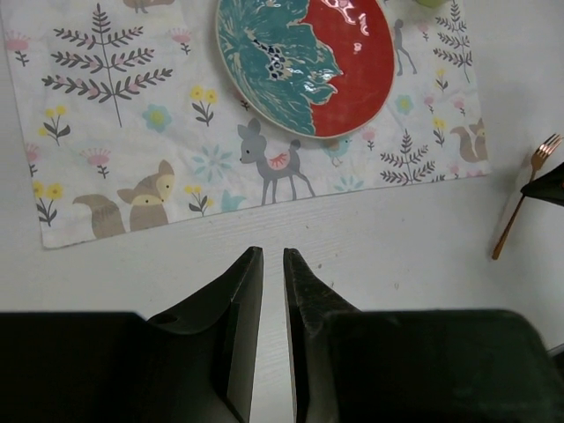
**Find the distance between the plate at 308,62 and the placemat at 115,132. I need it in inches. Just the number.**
8.7

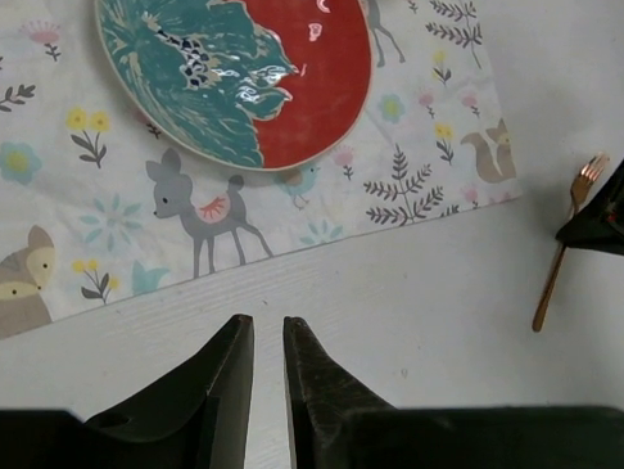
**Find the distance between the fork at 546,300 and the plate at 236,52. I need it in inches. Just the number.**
15.0

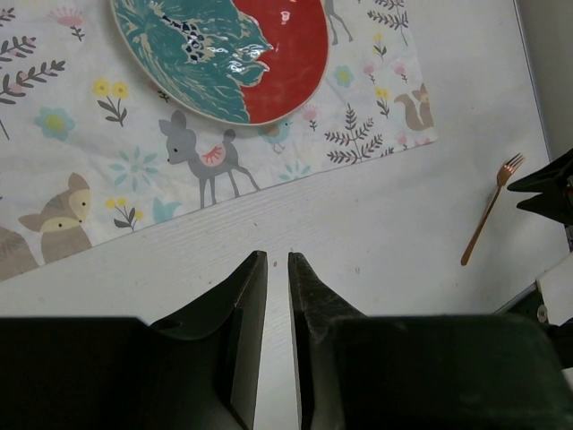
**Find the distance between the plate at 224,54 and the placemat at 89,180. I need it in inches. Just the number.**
6.8

